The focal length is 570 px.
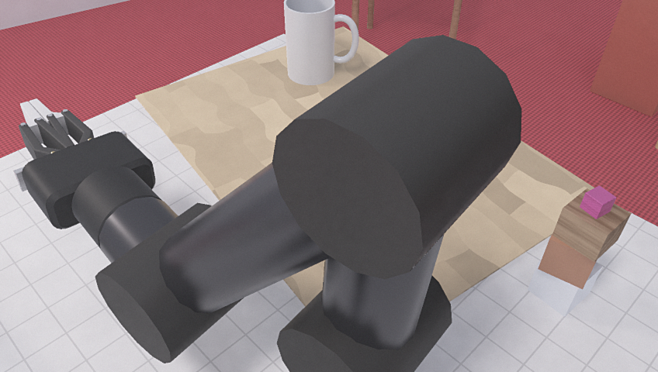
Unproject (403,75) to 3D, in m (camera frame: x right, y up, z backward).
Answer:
(0.032, 0.048, -0.243)

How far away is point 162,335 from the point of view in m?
0.37

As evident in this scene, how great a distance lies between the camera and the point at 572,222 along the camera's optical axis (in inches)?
19.42

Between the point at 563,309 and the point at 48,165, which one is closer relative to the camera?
the point at 48,165

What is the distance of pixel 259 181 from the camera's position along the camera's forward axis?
0.30 meters

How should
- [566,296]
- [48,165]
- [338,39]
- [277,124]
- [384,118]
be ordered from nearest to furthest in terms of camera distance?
[384,118] < [48,165] < [566,296] < [277,124] < [338,39]

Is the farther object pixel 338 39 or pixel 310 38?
pixel 338 39

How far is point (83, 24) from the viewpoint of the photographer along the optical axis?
8.722ft

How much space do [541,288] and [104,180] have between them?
420mm

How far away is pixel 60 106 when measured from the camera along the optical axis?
2.16 m

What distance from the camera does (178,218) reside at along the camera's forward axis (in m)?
0.42

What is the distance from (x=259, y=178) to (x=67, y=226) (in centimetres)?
25.8

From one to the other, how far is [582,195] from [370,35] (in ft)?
7.17

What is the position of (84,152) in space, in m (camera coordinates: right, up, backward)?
(-0.218, 0.030, -0.505)

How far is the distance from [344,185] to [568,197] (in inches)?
20.54

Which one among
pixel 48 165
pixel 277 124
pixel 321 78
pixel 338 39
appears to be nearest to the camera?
pixel 48 165

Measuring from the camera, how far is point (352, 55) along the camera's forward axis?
33.36 inches

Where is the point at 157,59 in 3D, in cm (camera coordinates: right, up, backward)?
(-73.4, 54.2, -242.0)

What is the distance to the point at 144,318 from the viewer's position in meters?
0.38

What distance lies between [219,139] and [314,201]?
1.726 ft

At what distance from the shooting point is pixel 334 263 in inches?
11.99

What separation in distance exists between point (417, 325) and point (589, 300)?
296mm
